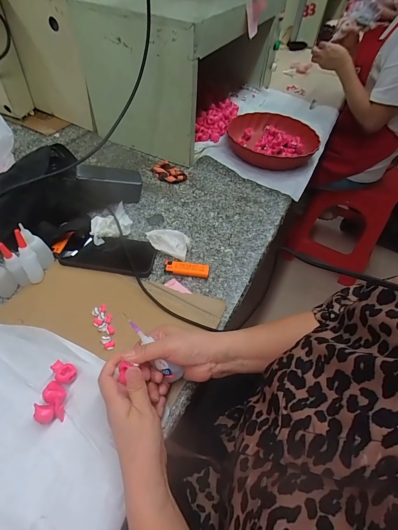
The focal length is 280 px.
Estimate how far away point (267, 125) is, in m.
0.77
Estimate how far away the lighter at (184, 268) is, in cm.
51.4
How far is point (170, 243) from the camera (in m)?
0.54
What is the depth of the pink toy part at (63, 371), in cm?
37.1
